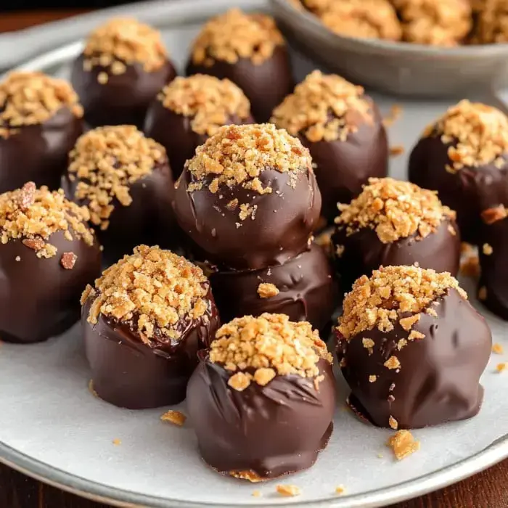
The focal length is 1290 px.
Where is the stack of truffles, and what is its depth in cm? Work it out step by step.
Position in the image: (257, 224)
Edges: (223, 127), (294, 320)
Size in the image = √((294 - 223)² + (320 - 127)²) = 206 px
True size ≈ 4.7 cm
Distance = focal length × true size / size in the image = 1290 × 4.7 / 206 = 29.4 cm
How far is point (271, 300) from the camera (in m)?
0.298
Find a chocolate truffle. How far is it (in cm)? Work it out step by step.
Position in the image: (146, 328)
Edges: (128, 408), (167, 251)
Size in the image = √((167 - 128)² + (408 - 251)²) = 162 px
True size ≈ 3.6 cm
Distance = focal length × true size / size in the image = 1290 × 3.6 / 162 = 28.7 cm
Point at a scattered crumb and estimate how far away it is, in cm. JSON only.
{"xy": [403, 444], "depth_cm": 28.1}
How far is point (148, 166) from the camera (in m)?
0.328
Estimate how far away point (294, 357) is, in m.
0.272
